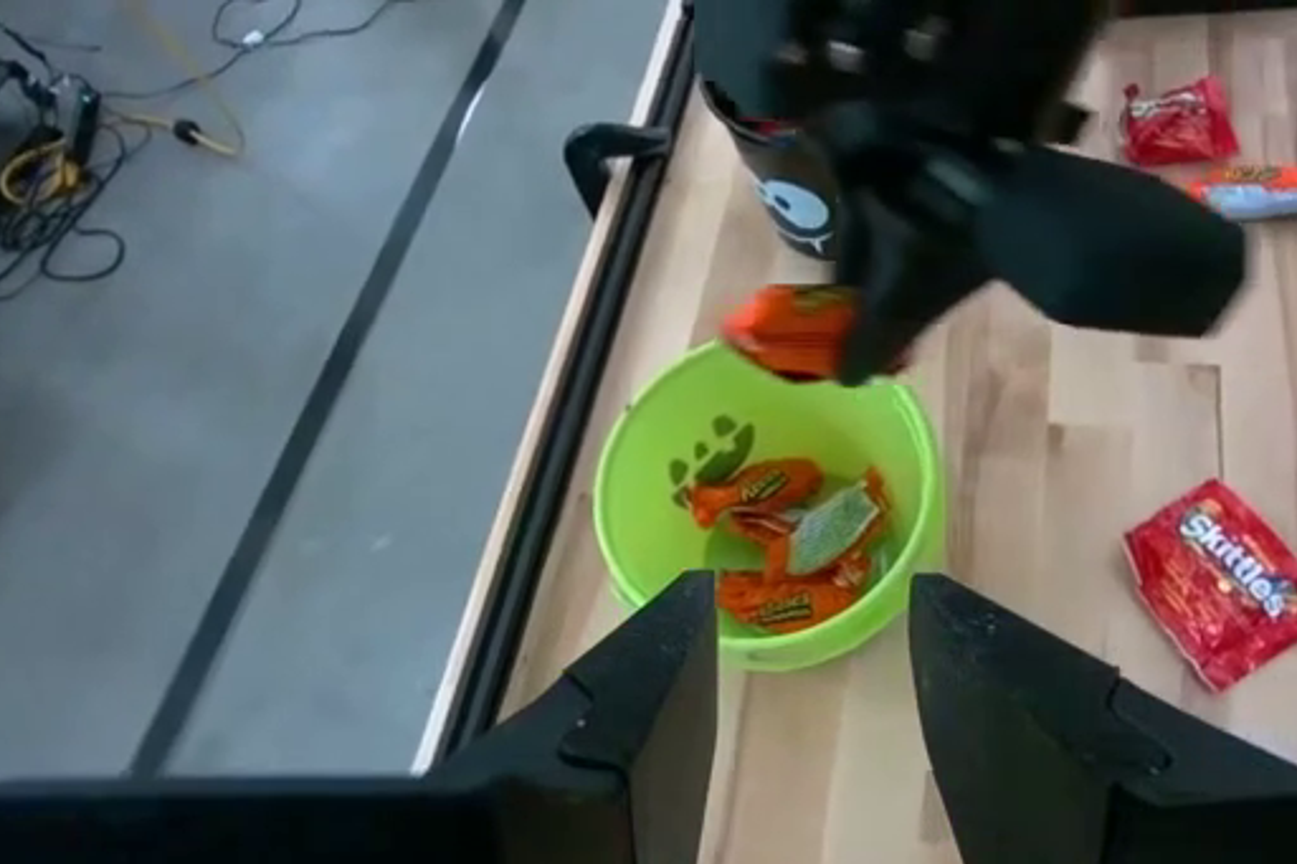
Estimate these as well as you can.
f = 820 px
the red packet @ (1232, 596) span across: 7.2 cm
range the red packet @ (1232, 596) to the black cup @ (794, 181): 31.0 cm
